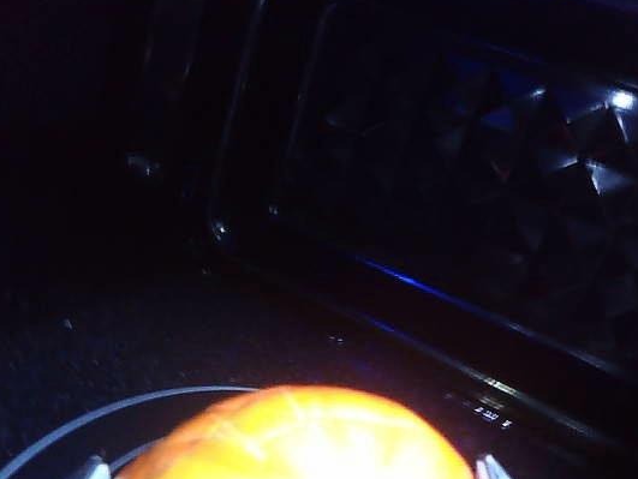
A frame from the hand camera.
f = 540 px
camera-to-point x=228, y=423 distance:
0.097 meters
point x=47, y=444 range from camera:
0.166 meters
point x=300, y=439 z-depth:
0.092 meters
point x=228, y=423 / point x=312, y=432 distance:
0.015 meters
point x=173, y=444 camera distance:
0.095 meters
